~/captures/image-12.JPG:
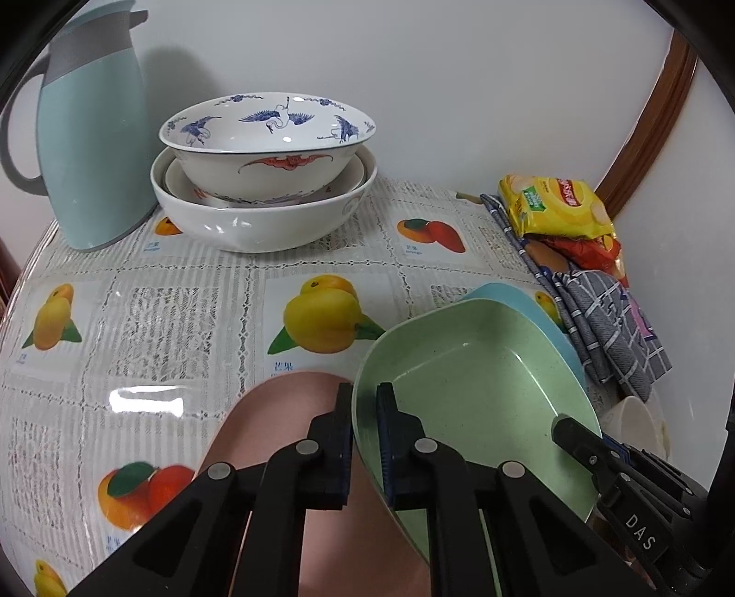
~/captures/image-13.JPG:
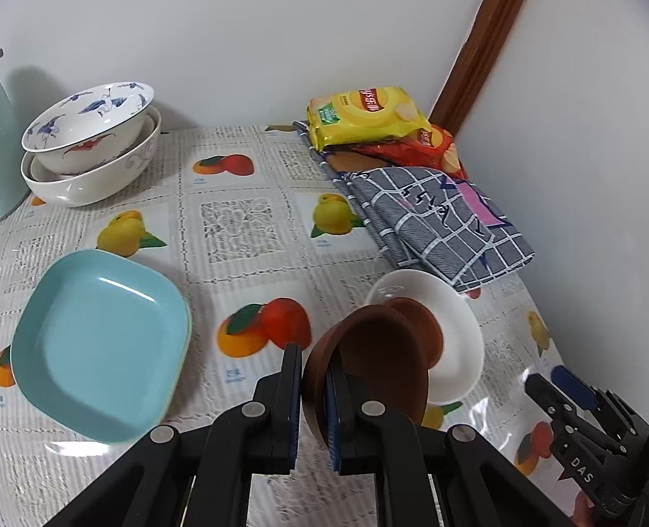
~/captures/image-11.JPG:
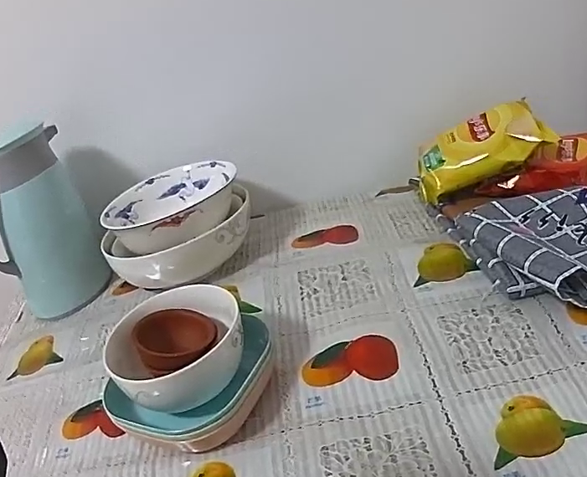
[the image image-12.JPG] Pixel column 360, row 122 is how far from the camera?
22.3 cm

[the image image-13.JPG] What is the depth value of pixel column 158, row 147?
35.9 cm

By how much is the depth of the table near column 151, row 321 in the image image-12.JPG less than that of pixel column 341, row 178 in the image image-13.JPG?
24.1 cm

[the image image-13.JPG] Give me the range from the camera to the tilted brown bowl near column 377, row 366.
12.9 cm

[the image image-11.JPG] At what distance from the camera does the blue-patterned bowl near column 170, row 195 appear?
70.6 cm

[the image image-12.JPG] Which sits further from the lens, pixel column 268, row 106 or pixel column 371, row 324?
Pixel column 268, row 106

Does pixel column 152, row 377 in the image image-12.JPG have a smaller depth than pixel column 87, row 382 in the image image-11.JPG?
Yes

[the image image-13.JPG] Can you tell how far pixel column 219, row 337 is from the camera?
23.0 cm

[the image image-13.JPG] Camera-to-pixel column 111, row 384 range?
16.7 cm

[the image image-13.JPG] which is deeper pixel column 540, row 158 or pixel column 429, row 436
Pixel column 540, row 158

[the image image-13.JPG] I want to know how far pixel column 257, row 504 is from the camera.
15.8 cm

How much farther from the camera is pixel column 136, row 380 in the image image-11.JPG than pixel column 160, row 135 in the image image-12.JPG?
22.5 cm

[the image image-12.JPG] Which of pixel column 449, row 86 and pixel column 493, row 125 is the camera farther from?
Pixel column 493, row 125

